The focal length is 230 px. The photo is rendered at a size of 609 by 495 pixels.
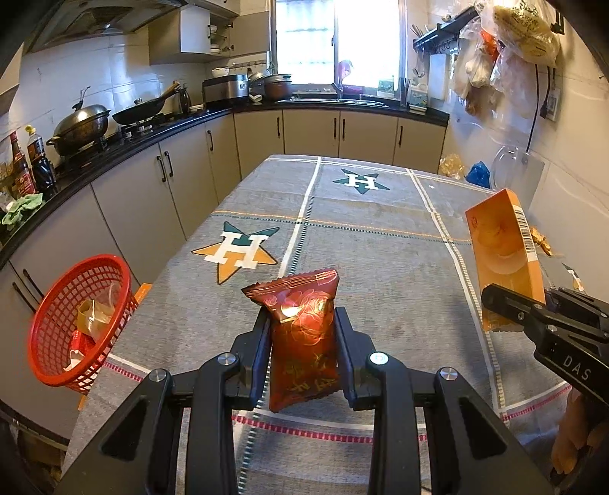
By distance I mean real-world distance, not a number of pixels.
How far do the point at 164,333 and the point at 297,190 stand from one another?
0.972 feet

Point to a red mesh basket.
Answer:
(82, 324)

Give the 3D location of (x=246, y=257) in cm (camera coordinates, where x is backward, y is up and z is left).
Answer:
(-25.2, -0.5, 6.1)

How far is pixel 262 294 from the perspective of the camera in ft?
0.37

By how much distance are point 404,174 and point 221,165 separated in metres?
1.24

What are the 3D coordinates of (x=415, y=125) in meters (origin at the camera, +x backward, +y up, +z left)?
(-1.185, 0.800, -0.706)

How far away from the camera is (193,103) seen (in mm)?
1471

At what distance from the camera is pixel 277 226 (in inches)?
11.76

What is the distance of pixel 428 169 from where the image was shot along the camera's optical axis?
133.4cm

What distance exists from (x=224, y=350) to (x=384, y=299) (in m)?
0.15

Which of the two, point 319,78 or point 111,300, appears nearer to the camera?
point 111,300

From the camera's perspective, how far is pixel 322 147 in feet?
4.65

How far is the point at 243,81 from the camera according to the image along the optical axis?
49.99 inches

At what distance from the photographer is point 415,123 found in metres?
1.18

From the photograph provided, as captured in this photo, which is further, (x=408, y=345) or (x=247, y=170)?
(x=247, y=170)

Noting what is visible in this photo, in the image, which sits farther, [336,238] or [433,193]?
[433,193]

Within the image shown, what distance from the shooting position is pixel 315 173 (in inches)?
17.27

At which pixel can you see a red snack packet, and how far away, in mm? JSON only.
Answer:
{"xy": [301, 339], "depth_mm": 100}

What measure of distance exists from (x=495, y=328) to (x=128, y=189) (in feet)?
3.39

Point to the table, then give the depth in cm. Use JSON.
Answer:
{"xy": [381, 236], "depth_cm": 28.7}
